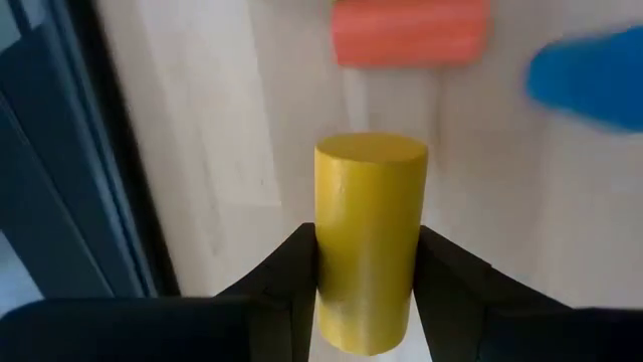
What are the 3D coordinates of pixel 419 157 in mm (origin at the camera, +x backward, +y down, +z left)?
(-81, -7, -23)

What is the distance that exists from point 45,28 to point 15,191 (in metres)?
0.127

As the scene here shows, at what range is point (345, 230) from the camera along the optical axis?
0.270 feet

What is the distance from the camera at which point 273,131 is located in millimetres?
192

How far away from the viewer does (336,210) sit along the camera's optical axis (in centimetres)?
8.3

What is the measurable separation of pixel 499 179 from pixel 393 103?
67mm

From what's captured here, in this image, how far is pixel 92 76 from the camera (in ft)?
0.652

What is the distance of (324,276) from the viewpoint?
0.091 meters

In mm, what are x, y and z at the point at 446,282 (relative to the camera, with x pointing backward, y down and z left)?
(-75, 23, -28)

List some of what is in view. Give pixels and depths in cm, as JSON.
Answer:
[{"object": "red block", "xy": [411, 29], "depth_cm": 13.2}, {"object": "yellow cylinder block", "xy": [371, 231], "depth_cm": 8.1}, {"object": "blue block", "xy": [594, 74], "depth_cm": 9.3}]

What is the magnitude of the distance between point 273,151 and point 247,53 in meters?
0.057

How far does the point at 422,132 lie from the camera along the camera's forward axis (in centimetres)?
16.9

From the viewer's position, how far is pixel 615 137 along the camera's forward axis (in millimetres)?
147

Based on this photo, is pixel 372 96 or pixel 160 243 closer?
pixel 372 96

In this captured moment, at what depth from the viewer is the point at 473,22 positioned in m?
0.126

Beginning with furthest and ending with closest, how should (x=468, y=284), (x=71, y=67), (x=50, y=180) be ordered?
1. (x=50, y=180)
2. (x=71, y=67)
3. (x=468, y=284)

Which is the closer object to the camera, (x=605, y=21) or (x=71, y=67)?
(x=605, y=21)

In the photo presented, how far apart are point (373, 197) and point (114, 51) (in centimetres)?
21.4
